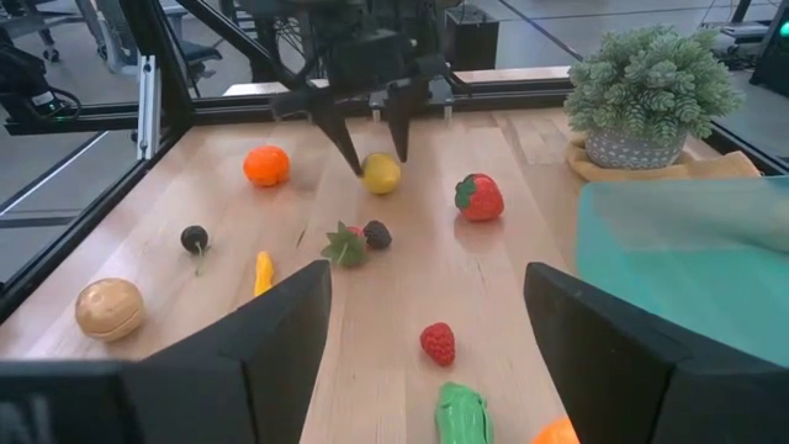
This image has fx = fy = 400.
Input: Measure the width of the red raspberry from the image. Answer in centimetres. Roughly is fine.
Output: 2 centimetres
